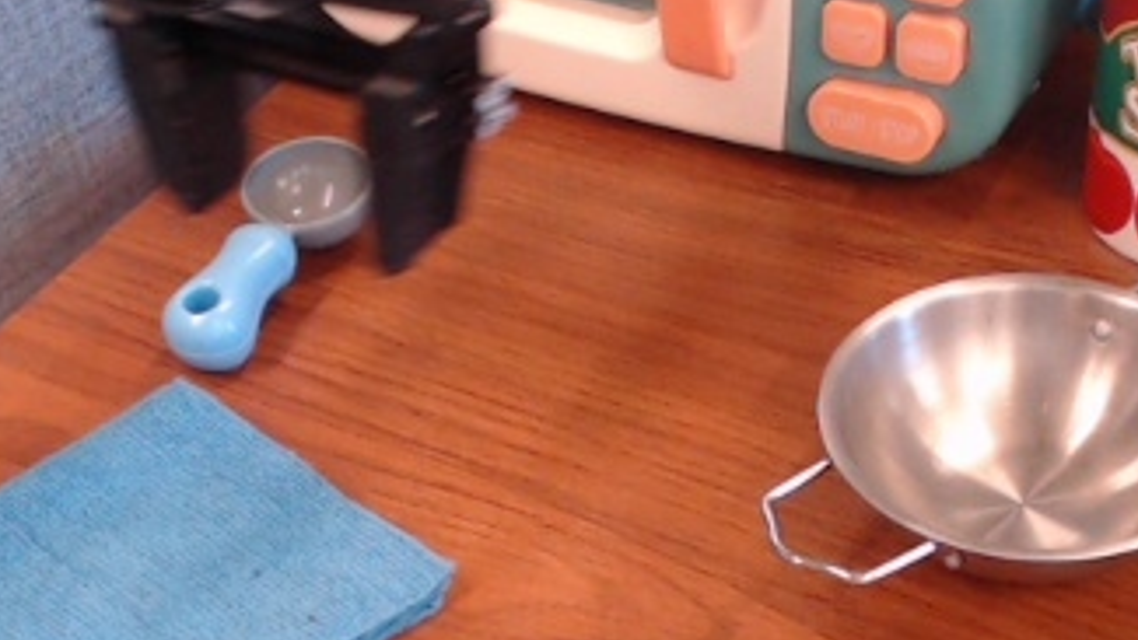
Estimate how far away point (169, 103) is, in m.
0.475
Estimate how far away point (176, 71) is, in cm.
47.3
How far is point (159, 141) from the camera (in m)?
0.485
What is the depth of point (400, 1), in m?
0.438
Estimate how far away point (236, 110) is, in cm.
49.9
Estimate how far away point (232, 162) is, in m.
0.504
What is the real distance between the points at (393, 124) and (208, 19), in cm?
5.4
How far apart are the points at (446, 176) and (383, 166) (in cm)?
2.7
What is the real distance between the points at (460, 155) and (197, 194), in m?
0.065
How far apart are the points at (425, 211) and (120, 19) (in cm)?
7.8
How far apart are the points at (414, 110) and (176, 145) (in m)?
0.071
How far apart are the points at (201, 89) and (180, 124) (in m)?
0.011
